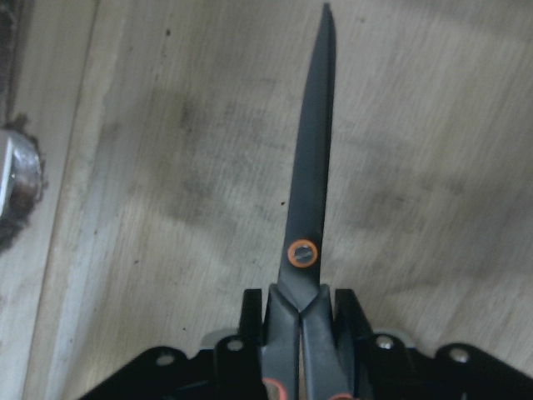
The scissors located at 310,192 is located 7 centimetres from the end effector's fingertips.
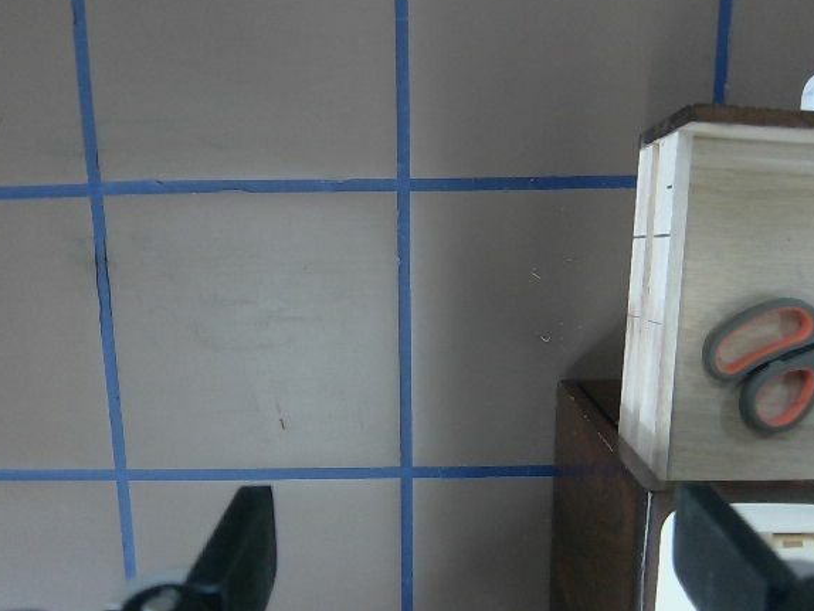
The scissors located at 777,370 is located 32 centimetres from the end effector's fingertips.
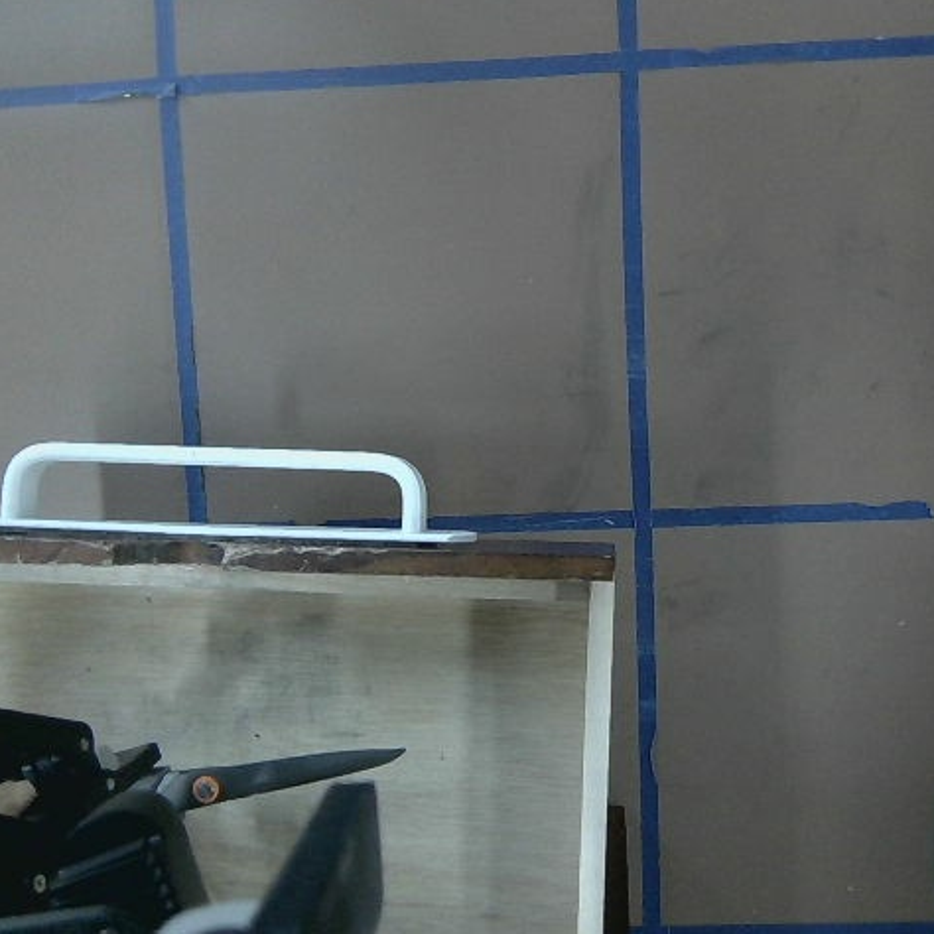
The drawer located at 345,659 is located 25 centimetres from the end effector's fingertips.
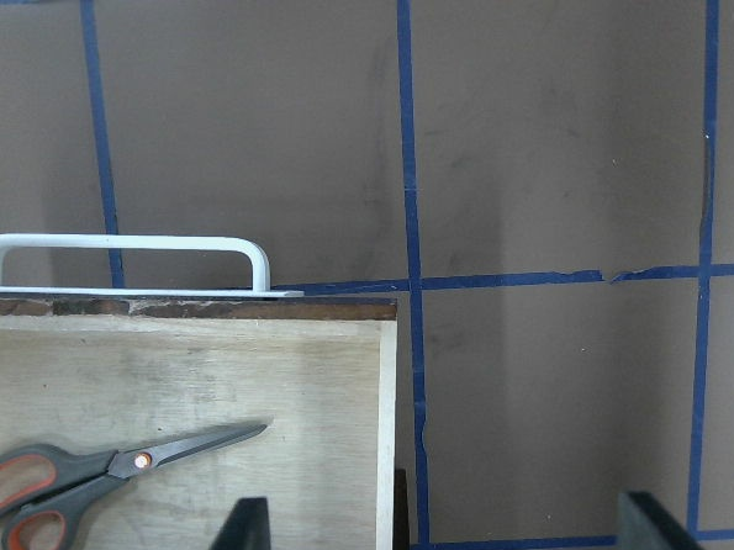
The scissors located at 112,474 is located 27 centimetres from the end effector's fingertips.
